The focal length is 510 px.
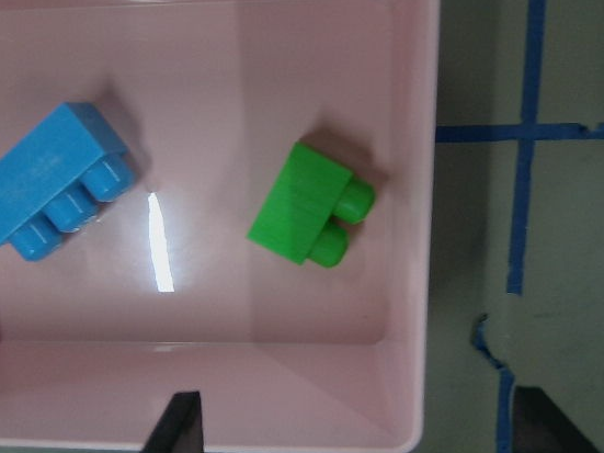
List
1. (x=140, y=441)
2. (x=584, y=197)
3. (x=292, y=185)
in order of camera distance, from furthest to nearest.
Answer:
(x=584, y=197)
(x=292, y=185)
(x=140, y=441)

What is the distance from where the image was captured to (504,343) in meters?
0.34

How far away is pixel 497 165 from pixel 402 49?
0.10 metres

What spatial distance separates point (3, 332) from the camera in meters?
0.37

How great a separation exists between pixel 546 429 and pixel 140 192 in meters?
0.28

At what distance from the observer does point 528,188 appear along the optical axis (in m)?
0.32

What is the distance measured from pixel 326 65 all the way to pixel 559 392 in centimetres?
26.5

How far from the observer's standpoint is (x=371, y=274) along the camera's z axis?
33.4 cm

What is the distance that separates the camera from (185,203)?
1.101ft

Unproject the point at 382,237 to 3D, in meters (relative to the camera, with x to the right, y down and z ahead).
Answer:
(0.052, 0.007, 0.328)

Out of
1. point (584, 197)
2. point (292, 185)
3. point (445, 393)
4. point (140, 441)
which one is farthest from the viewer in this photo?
point (445, 393)

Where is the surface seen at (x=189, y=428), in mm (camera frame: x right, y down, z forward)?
(-29, 52, 133)

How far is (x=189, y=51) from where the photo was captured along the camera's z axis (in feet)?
1.03

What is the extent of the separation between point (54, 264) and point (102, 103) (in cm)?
11.6

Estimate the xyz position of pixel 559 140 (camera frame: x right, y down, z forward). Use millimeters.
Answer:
(158, -53, 308)

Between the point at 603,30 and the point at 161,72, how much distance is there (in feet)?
0.88

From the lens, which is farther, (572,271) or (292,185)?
(572,271)

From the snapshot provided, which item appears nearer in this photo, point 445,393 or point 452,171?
point 452,171

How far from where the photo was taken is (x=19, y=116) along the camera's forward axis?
13.13 inches

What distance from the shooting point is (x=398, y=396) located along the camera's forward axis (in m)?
0.27

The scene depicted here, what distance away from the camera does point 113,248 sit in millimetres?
347

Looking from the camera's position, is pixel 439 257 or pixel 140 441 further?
pixel 439 257

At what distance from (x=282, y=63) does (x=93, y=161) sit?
4.98 inches
